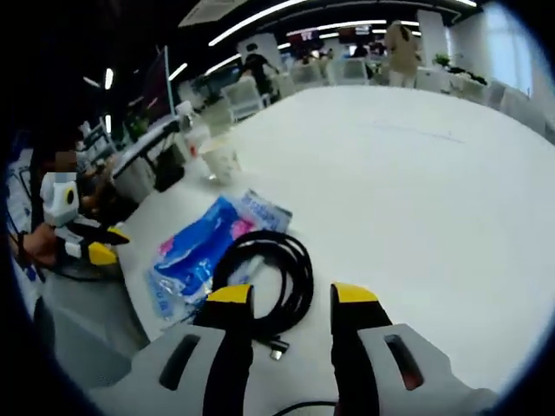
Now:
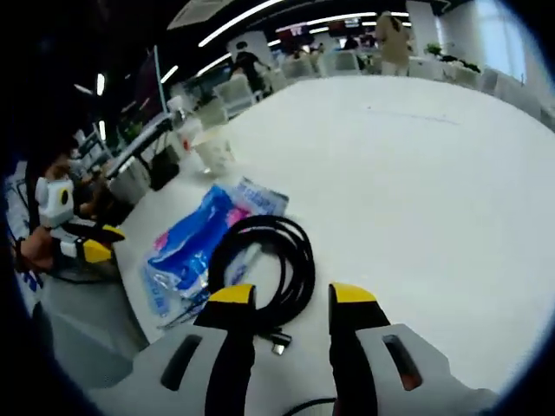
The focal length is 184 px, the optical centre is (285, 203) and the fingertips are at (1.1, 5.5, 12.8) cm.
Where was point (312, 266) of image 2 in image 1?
[311, 282]
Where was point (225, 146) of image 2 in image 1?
[233, 155]
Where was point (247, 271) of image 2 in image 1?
[250, 282]
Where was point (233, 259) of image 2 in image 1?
[237, 269]
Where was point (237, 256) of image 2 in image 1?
[240, 267]
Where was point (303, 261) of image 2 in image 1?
[303, 276]
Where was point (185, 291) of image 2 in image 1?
[189, 297]
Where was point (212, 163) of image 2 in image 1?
[218, 171]
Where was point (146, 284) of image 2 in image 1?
[150, 288]
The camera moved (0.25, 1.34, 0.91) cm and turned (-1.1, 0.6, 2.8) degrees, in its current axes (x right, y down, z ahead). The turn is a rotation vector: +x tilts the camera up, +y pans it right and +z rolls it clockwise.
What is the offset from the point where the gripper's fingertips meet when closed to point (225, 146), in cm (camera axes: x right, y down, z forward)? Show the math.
Same point in image 1: (233, 155)
Lens distortion: small
With the camera's turn undone = (233, 155) rotated by (1.1, -0.6, -2.8) degrees = (228, 154)
Parallax in y = 154 - 146 = 8 px, too small to triangulate
Depth: about 30.0 cm
Right of the camera: about -10.5 cm
Down from the camera: about -10.0 cm
From the fingertips = (right, down, depth) - fingertips = (-10.5, -10.0, 30.0) - (1.1, 5.5, 12.8) = (-11.6, -15.5, 17.2) cm
Between the fingers? no
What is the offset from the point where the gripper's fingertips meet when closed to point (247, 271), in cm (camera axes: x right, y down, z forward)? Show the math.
Same point in image 1: (250, 282)
Lens distortion: small
With the camera's turn undone = (250, 282) rotated by (1.1, -0.6, -2.8) degrees = (252, 280)
Parallax in y = 280 - 271 = 9 px, too small to triangulate
Depth: about 17.0 cm
Right of the camera: about -3.8 cm
Down from the camera: about 6.8 cm
From the fingertips = (right, down, depth) - fingertips = (-3.8, 6.8, 17.0) - (1.1, 5.5, 12.8) = (-4.9, 1.3, 4.2) cm
Between the fingers? no
